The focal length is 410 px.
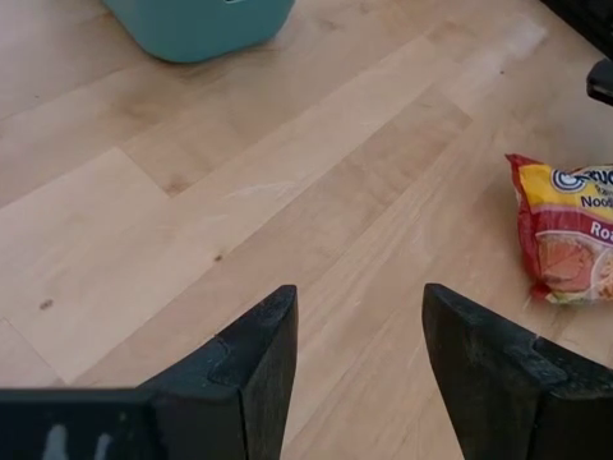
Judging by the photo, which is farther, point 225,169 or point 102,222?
point 225,169

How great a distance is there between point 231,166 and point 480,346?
0.707 feet

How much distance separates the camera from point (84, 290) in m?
0.205

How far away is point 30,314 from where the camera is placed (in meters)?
0.194

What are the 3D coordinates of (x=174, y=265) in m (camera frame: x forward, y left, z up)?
(0.224, 0.071, -0.019)

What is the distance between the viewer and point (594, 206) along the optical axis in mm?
287

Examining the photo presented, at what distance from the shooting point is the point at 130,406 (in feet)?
0.114

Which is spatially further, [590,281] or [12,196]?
[590,281]

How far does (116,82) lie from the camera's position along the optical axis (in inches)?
10.45

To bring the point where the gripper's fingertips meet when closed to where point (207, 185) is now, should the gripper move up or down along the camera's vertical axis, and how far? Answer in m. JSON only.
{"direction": "up", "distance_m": 0.047}

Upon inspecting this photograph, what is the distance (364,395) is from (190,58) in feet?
0.779

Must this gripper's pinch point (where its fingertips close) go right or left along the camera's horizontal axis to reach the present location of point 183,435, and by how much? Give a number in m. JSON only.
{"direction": "left", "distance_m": 0.026}

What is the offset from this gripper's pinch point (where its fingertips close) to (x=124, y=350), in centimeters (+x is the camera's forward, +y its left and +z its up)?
(8.9, 10.1, -3.7)

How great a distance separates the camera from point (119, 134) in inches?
9.82

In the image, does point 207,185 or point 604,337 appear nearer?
point 207,185

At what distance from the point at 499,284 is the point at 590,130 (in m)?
0.244

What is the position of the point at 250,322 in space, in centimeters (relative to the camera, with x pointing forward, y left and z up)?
(8.1, 1.1, -1.8)

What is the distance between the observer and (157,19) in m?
0.244

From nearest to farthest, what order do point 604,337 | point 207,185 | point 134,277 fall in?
point 134,277
point 207,185
point 604,337

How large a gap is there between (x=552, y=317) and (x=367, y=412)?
16.1 centimetres

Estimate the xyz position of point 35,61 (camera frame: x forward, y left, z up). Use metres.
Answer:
(0.255, 0.164, 0.101)

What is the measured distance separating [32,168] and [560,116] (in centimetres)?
44.6

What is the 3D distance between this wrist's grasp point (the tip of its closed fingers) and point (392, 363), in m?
0.142

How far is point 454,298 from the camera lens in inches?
3.60

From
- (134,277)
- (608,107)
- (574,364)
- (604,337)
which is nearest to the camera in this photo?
(574,364)

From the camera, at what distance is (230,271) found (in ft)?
0.759

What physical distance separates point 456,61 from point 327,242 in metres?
0.251
